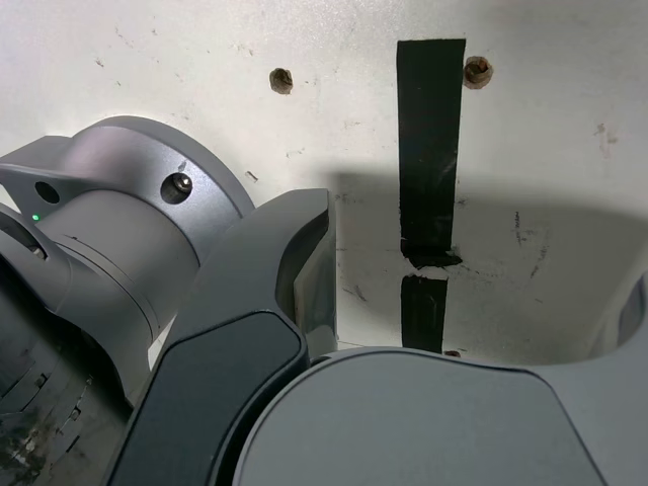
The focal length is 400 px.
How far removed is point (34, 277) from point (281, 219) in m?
0.076

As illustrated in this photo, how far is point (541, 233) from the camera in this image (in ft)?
0.435

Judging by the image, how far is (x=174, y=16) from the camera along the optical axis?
12.7 cm

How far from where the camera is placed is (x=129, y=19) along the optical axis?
0.133m

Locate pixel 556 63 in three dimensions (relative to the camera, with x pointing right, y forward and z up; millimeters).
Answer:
(61, 102, 47)

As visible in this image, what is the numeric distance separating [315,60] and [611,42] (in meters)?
0.077

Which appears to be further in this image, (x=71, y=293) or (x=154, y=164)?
(x=154, y=164)

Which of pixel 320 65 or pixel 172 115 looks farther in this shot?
pixel 172 115

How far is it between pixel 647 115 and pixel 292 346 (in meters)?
0.109

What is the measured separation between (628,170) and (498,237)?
0.136 feet

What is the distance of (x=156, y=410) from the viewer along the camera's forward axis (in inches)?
2.44

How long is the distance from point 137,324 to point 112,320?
12mm

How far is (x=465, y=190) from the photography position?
0.433 ft

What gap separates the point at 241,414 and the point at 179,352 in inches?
0.70

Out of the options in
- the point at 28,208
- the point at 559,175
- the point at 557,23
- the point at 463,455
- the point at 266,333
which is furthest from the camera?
the point at 28,208

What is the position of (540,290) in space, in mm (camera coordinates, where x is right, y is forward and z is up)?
(82, 147, -17)

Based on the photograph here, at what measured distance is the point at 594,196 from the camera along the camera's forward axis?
0.392 feet

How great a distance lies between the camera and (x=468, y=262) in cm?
15.0

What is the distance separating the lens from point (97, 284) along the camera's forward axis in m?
0.134

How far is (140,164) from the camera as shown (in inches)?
6.05

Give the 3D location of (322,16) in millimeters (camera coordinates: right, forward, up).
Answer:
(0, 113, 65)

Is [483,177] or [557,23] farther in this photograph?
[483,177]

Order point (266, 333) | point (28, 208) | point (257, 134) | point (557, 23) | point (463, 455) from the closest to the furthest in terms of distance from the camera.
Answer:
point (463, 455), point (266, 333), point (557, 23), point (257, 134), point (28, 208)
